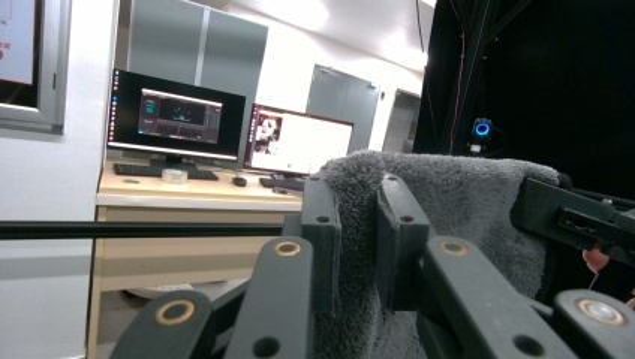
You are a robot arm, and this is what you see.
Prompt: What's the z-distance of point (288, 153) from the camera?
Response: about 1803 millimeters

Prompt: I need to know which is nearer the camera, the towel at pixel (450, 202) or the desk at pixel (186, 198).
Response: the towel

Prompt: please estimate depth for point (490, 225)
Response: about 150 millimeters

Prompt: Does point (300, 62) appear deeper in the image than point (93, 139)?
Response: yes

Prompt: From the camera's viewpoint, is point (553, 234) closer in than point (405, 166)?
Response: no

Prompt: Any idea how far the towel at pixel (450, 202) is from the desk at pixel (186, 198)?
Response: about 1229 millimeters

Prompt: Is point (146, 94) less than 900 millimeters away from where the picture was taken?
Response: no

